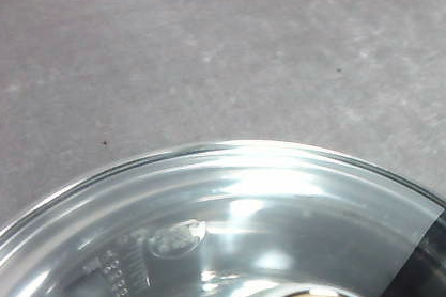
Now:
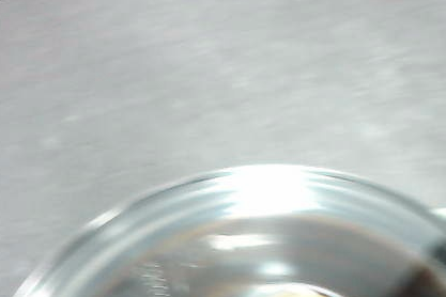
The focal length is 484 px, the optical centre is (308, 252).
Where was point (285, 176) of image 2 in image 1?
[270, 154]
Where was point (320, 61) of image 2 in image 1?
[293, 39]
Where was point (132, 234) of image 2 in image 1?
[82, 219]
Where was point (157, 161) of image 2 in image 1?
[111, 140]
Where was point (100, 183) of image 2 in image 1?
[42, 163]
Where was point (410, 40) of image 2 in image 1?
[387, 22]
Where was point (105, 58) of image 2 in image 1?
[50, 23]
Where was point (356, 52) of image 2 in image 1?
[331, 32]
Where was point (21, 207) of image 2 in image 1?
out of view
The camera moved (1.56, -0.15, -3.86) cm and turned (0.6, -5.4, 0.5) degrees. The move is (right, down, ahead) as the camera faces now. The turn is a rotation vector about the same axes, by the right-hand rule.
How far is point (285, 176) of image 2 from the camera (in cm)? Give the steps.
Same point in image 1: (270, 154)
Lens distortion: small
Without the rotation = (270, 154) rotated by (-0.6, 5.4, -0.5) degrees = (315, 160)
Shift in x = 315 - 285 = 30 px
Pixels from centre = 315 - 308 = 7 px
Depth = (focal length · move right - pixels from centre · move ahead) / shift = (484 · 1.56 - 7 · (-3.86)) / 30 = (755.04 - (-27.02)) / 30 = 782.06 / 30 = 26.1 cm
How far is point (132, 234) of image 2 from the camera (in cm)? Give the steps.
Same point in image 1: (82, 219)
Lens distortion: small
Without the rotation = (82, 219) rotated by (-0.6, 5.4, -0.5) degrees = (135, 227)
Shift in y = 227 - 234 = -7 px, too small to triangulate
Depth by eye ≈ 23.5 cm
